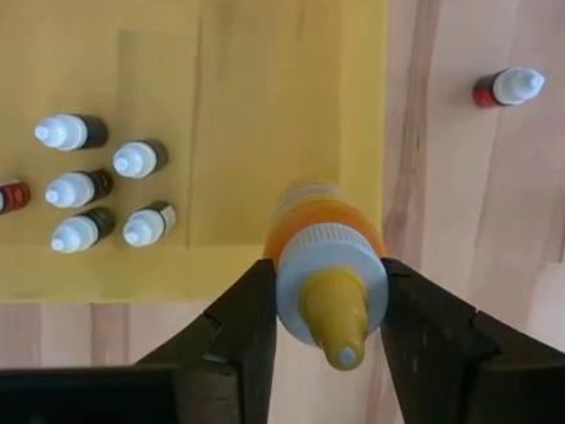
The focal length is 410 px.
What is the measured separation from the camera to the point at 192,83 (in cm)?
23.5

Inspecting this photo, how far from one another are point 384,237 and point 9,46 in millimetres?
239

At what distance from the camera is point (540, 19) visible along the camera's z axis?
0.227 m

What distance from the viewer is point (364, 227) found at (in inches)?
4.41

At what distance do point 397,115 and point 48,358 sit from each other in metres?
0.263

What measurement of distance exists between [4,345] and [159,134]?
0.550 ft

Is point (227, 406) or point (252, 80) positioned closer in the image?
point (227, 406)

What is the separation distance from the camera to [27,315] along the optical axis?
26.1cm

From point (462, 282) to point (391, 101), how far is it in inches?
4.71

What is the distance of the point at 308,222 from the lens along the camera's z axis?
0.114 meters

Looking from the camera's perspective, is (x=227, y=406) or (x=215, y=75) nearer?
(x=227, y=406)

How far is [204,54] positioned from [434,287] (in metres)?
0.194

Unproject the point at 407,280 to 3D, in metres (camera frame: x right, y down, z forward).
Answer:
(0.028, 0.015, 0.090)

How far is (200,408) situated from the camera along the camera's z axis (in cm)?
4.3

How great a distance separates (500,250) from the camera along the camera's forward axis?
9.85 inches

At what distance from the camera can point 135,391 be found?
34mm

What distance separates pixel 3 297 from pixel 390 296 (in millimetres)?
260

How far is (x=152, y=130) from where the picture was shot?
0.787ft

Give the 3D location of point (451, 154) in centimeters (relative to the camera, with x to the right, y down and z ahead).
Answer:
(9.9, -3.4, 24.1)

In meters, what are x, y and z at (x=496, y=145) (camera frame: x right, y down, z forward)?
(0.126, -0.039, 0.239)

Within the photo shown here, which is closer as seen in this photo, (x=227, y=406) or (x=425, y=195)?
(x=227, y=406)
